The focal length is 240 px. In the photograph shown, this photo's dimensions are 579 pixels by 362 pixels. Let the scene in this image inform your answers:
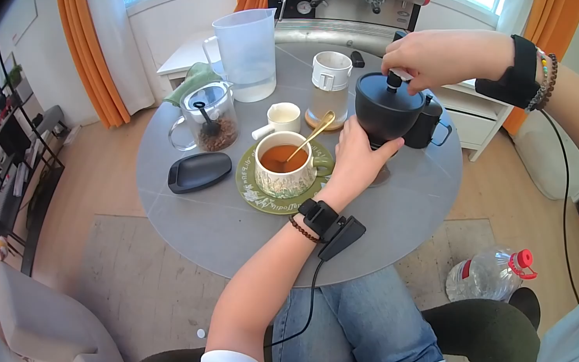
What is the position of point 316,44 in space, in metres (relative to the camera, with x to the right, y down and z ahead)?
(0.079, -0.485, 0.744)

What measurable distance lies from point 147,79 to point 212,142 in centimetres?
128.4

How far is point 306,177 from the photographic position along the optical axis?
36.1 cm

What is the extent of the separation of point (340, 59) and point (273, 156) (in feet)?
0.707

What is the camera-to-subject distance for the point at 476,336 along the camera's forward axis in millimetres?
279

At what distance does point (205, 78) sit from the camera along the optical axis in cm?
55.2

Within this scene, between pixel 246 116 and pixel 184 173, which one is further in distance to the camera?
pixel 246 116

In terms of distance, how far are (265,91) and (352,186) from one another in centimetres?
36.3

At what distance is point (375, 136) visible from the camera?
1.015 feet

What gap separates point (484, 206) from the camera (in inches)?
41.07

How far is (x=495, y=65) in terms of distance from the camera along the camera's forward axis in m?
0.121

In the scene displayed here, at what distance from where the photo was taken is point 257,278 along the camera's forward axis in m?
0.258

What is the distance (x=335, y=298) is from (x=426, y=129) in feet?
1.202

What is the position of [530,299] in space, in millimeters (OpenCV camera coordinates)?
(927, 447, 479)

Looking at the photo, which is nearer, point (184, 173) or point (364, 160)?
point (364, 160)

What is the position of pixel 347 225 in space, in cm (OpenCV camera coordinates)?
(7.5, 5.8, 30.0)

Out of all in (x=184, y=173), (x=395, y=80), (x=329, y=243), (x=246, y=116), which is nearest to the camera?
(x=395, y=80)

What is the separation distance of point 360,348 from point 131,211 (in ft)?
4.218

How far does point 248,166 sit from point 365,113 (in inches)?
8.16

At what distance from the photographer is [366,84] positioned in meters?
0.280

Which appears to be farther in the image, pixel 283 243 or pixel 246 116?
pixel 246 116

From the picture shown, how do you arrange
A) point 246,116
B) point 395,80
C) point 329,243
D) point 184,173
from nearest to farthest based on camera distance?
point 395,80 < point 329,243 < point 184,173 < point 246,116

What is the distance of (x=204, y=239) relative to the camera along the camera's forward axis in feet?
1.172
